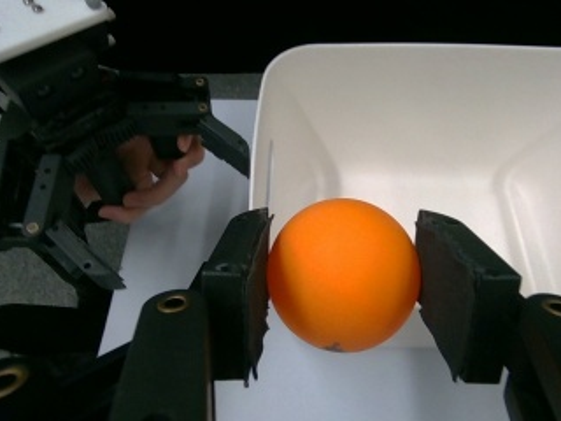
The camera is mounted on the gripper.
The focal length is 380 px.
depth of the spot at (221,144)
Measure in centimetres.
Roughly 23.0cm
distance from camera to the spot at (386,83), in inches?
Roughly 11.4in
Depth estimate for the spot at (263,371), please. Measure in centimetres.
Roughly 30.3cm
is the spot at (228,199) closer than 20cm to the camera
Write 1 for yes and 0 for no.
0
